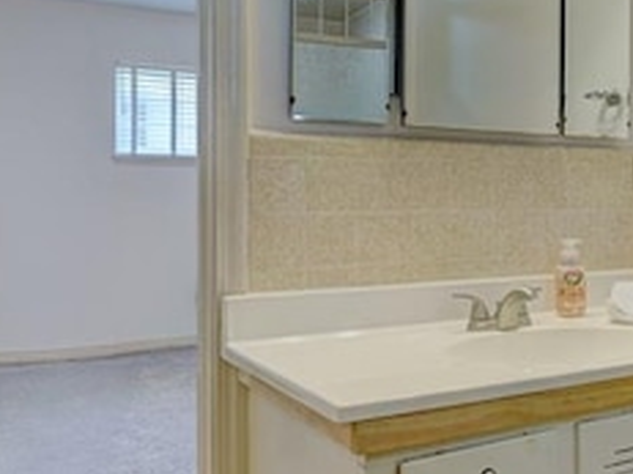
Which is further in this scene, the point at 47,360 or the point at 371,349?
the point at 47,360

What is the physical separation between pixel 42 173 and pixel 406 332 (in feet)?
15.2

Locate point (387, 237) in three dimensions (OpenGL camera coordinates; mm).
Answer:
(159, 1, -1691)

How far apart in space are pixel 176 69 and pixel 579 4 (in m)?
4.59

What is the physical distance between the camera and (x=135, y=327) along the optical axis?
601 cm

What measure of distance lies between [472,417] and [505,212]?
2.55 ft

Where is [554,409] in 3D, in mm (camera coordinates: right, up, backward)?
(360, -262, -1156)

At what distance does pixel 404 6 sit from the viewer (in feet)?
5.52

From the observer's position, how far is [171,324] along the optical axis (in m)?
6.10

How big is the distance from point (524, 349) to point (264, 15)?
83 centimetres

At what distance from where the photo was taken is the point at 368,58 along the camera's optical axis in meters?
1.65

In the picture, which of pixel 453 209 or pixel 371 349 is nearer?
pixel 371 349

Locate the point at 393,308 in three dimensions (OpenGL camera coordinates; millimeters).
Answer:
(169, -148, -1670)

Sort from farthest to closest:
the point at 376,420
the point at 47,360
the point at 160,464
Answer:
the point at 47,360 > the point at 160,464 > the point at 376,420

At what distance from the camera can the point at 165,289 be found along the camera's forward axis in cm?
604

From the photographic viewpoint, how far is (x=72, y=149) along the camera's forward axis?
587 cm

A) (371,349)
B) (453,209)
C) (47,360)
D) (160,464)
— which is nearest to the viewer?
(371,349)

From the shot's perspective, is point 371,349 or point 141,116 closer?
point 371,349

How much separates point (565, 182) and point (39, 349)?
4674 millimetres

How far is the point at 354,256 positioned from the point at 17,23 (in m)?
4.71

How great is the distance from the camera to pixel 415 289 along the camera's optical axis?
5.53 ft

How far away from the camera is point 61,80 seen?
5826mm

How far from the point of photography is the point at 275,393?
4.55 ft
